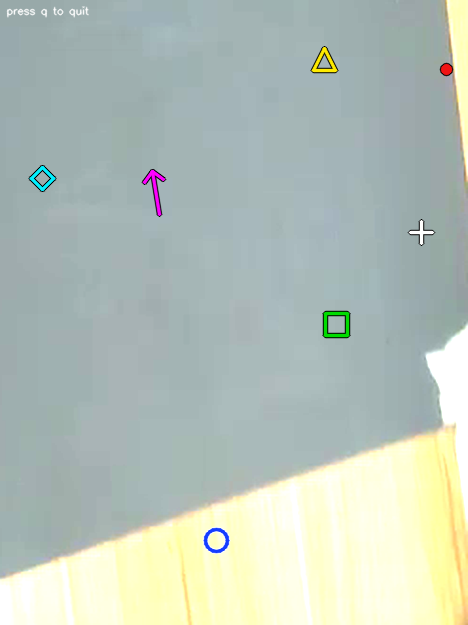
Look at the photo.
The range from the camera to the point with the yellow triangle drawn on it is 0.479 metres.
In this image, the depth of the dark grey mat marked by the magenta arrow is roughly 0.417 metres.
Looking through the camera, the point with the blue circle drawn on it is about 0.440 metres away.
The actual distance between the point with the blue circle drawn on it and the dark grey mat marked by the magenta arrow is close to 0.140 metres.
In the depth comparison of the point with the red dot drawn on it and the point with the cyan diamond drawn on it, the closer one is the point with the cyan diamond drawn on it.
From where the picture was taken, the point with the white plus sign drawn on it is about 0.522 metres away.
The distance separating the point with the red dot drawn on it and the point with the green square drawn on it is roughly 0.140 metres.
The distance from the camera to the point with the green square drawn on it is 0.485 metres.
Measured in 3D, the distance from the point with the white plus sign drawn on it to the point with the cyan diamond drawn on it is 0.202 metres.
